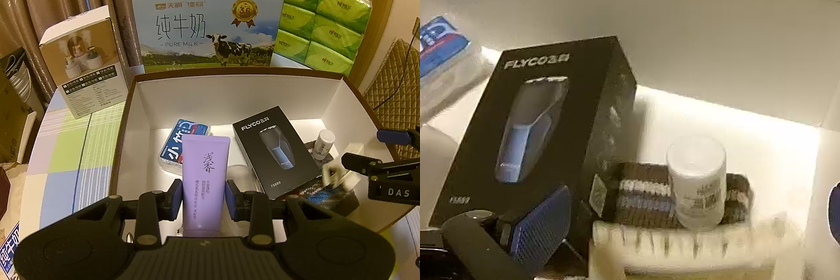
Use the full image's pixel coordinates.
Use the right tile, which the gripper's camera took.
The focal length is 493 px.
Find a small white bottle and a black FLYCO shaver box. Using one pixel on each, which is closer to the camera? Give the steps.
Small white bottle: pixel (698, 182), depth ≈ 20.8 cm
Black FLYCO shaver box: pixel (543, 123), depth ≈ 22.9 cm
Depths: 20.8 < 22.9
Closer: small white bottle
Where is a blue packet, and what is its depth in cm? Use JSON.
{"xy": [420, 60], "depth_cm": 27.9}
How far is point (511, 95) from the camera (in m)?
0.25
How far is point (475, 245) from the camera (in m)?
0.08
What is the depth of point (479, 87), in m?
0.31
